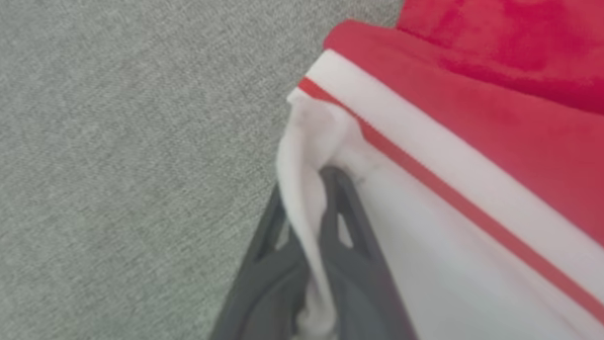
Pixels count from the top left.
Depth reading at the point at x=196, y=49, in centimetres? No need to be exact.
16 centimeters
How far apart, point to point, are the point at x=196, y=49 and the point at x=177, y=142, in centimetres? No need to be exact.
3 centimeters
quick q: the point at x=36, y=185 under 31 centimeters from the cam? Yes or no?
yes
Please report the distance between the lens and the point at x=82, y=142. Use centimetres. No need to be exact.
17 centimeters
